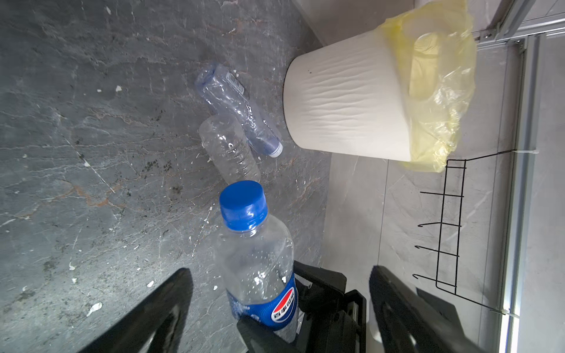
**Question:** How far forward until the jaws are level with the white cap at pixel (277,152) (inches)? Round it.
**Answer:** 11 in

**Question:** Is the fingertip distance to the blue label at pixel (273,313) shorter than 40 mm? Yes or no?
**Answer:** no

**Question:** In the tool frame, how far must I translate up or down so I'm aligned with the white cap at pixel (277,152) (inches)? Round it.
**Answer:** down: 2 in

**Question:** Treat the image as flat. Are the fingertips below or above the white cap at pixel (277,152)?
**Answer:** below

